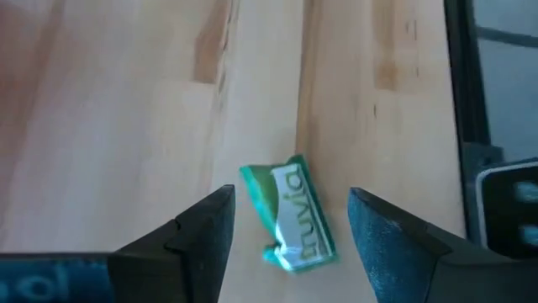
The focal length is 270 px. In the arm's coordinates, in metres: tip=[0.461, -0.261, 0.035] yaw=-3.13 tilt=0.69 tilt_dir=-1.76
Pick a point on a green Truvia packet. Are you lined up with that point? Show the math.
Green Truvia packet: at (279, 183)
Spot straight below the gripper: (288, 205)
Error right in the picture ≈ -0.005 m
Error up in the picture ≈ 0.009 m
Picture right, in the arm's axes = (cos(yaw), sin(yaw)) = (cos(-3.13), sin(-3.13)) = (-1.000, -0.012)
Picture up, in the arm's axes = (-sin(yaw), cos(yaw)) = (0.012, -1.000)
Move = error right · picture right + error up · picture up = -0.005 · (-1.000, -0.012) + 0.009 · (0.012, -1.000) = (0.005, -0.009) m
Target = tip + move = (0.461, -0.261) + (0.005, -0.009) = (0.466, -0.270) m
Distance to move = √(0.005² + (-0.009)²) = 0.010 m
Lined up (within 0.02 m)? 0.010 < 0.02, so yes
